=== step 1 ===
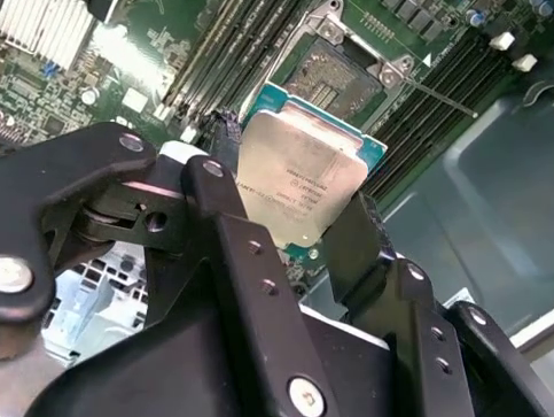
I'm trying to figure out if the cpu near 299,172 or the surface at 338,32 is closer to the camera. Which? The cpu near 299,172
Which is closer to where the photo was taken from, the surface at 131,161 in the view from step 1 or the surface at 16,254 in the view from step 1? The surface at 16,254 in the view from step 1
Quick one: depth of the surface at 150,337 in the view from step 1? ~6.9 centimeters
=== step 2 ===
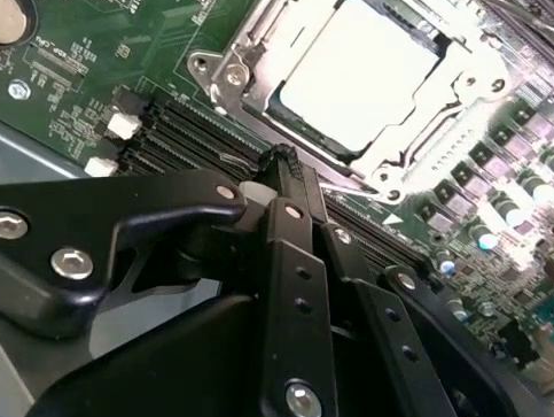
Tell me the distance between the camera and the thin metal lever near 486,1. ~15.6 centimeters
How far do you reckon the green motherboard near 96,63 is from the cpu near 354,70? ~9.4 centimeters
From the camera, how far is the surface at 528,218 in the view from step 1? ~23.2 centimeters
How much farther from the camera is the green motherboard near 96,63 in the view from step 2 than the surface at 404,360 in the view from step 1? 7.4 centimeters
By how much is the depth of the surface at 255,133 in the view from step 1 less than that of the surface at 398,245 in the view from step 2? 6.7 centimeters
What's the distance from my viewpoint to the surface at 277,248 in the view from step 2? ~10.0 centimeters
